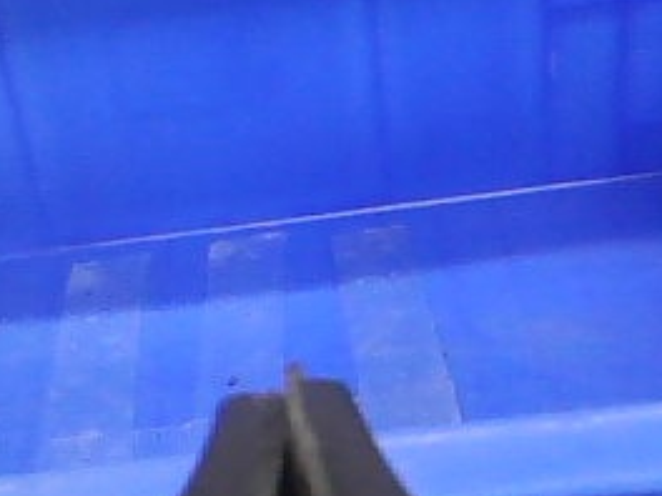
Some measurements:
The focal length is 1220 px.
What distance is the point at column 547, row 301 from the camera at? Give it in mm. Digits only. 437
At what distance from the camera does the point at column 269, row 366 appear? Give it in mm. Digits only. 422
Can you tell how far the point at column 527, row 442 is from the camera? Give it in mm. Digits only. 159
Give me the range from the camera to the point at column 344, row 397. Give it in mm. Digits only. 113
